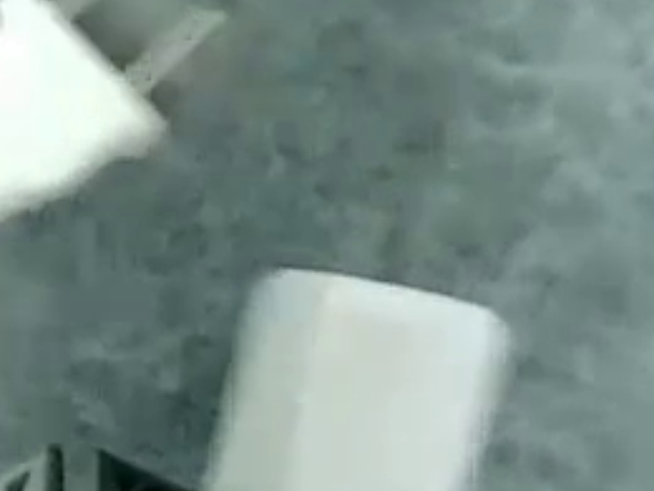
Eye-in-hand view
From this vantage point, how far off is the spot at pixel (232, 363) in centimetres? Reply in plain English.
Somewhere near 14.6 centimetres.
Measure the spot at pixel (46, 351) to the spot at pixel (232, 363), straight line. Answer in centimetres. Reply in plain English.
About 2.4 centimetres apart.
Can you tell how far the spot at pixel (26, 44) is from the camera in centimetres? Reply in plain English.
That's 12.9 centimetres.
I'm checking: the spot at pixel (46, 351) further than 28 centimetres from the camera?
No.
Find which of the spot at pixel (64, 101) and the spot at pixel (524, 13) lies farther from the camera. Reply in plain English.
The spot at pixel (524, 13).
